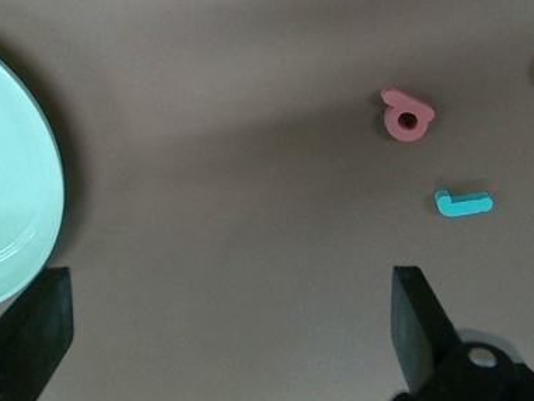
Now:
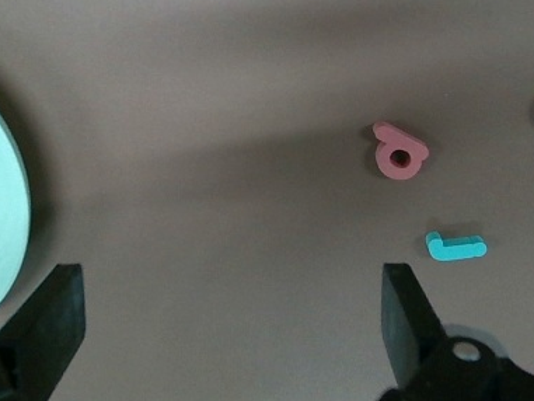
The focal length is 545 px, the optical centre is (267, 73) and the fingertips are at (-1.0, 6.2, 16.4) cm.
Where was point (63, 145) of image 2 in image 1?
[92, 123]
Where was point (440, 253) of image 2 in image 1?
[449, 209]
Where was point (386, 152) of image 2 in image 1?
[393, 115]
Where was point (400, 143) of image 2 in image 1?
[407, 106]
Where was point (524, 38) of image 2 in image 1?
[522, 2]
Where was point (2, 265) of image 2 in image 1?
[39, 236]
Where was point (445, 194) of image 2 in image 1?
[451, 153]
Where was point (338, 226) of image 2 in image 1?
[351, 189]
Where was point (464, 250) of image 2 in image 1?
[471, 205]
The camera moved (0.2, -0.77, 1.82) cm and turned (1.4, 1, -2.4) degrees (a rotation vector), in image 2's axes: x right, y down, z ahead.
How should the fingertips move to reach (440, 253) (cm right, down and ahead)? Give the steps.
Match in image 1: (449, 209)
Lens distortion: small
Corrected for the turn = (449, 209) rotated by (-1.4, -1, 2.4) degrees = (434, 230)
Shift in y = 230 − 253 = -23 px
Pixels from centre = 230 − 73 = 157 px
Depth = (focal length × move down − pixels from centre × move ahead) / shift = (545 × (-0.77) − 157 × 1.82) / (-23) = (-419.65 − 285.74) / (-23) = -705.39 / (-23) = 30.7 cm
Right of the camera = (x − centre x) × depth / focal length = (440 − 267) × 30.7 / 545 = 9.7 cm
Down from the camera = (y − centre y) × depth / focal length = (253 − 73) × 30.7 / 545 = 10.1 cm
Offset = (right, down, depth) − fingertips = (9.7, 10.1, 30.7) − (-1.0, 6.2, 16.4) = (10.7, 3.9, 14.3) cm
Would closing now pinch that exact spot? no
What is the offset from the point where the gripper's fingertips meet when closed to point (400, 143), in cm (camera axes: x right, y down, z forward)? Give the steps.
Match in image 1: (407, 106)
Lens distortion: small
Corrected for the turn = (407, 106) rotated by (-1.4, -1, 2.4) degrees = (395, 125)
Shift in y = 125 − 143 = -18 px
Pixels from centre = 125 − 73 = 52 px
Depth = (focal length × move down − pixels from centre × move ahead) / shift = (545 × (-0.77) − 52 × 1.82) / (-18) = (-419.65 − 94.64) / (-18) = -514.29 / (-18) = 28.6 cm
Right of the camera = (x − centre x) × depth / focal length = (400 − 267) × 28.6 / 545 = 7.0 cm
Down from the camera = (y − centre y) × depth / focal length = (143 − 73) × 28.6 / 545 = 3.7 cm
Offset = (right, down, depth) − fingertips = (7.0, 3.7, 28.6) − (-1.0, 6.2, 16.4) = (8.0, -2.5, 12.2) cm
Would closing now pinch that exact spot? no
